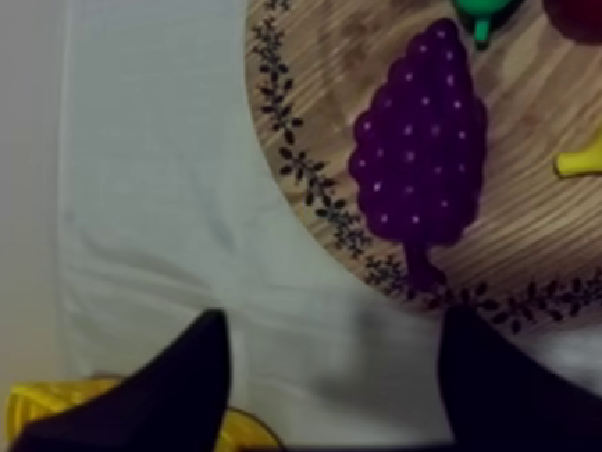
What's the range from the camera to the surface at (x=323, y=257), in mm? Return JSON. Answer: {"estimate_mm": 344}
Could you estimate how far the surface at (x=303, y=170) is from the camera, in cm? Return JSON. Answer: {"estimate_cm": 33.1}
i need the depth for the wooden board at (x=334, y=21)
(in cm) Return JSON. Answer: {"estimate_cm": 31.3}
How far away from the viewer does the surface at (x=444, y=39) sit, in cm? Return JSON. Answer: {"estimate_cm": 25.9}
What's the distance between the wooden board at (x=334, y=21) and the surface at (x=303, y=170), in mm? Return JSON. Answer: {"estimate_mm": 95}
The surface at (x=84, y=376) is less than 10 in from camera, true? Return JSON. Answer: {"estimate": false}
